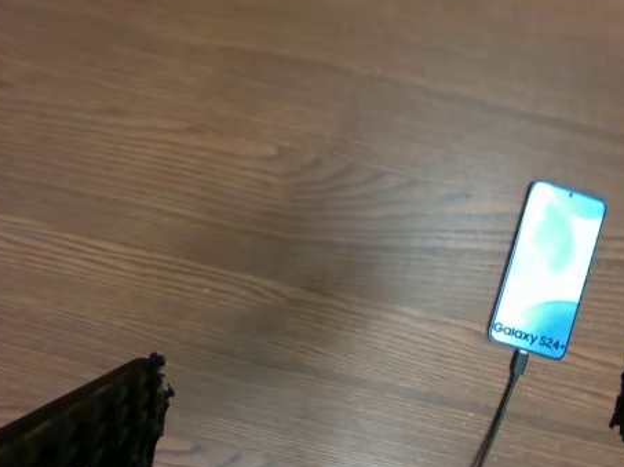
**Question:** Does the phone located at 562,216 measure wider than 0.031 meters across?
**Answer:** yes

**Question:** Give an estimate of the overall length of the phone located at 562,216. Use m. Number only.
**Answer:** 0.158

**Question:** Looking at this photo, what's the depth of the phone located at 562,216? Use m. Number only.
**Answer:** 0.422

